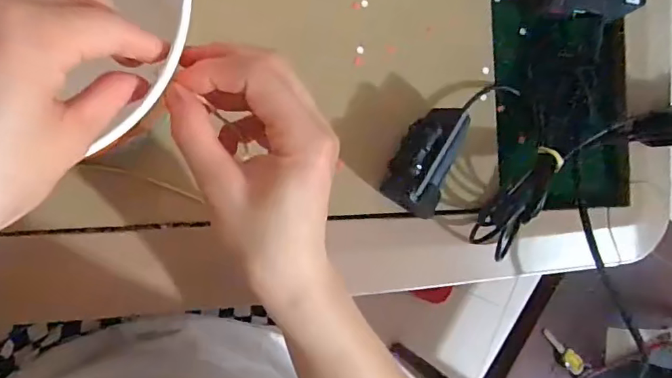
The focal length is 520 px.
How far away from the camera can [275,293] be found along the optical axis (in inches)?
9.70

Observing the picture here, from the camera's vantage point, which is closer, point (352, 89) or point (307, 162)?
point (307, 162)

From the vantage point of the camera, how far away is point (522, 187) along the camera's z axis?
0.381 meters

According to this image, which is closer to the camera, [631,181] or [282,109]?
[282,109]

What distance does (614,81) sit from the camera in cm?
40.2

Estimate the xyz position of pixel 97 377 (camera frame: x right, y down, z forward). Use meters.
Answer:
(-0.177, 0.140, 0.372)

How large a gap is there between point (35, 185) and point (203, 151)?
0.071 meters

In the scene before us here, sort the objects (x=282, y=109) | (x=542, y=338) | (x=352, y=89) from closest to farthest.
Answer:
1. (x=282, y=109)
2. (x=352, y=89)
3. (x=542, y=338)

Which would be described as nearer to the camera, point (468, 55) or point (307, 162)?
point (307, 162)

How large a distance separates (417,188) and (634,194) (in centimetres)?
19.2

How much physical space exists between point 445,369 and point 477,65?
979 millimetres

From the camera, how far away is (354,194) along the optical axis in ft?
1.225

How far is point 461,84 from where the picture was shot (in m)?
0.391

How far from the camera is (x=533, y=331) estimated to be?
75.3 cm

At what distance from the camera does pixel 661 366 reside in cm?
78.7

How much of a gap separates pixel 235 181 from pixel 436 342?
3.613ft

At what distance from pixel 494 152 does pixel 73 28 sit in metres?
0.302

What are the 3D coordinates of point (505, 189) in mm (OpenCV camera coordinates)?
(125, 1, 387)

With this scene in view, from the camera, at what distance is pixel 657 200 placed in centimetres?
40.9

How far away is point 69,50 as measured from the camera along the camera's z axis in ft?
0.577

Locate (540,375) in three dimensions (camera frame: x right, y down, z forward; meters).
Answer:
(0.299, 0.274, 0.752)

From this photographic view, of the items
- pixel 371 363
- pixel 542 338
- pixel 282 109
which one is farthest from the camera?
pixel 542 338

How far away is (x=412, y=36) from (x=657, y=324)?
660mm
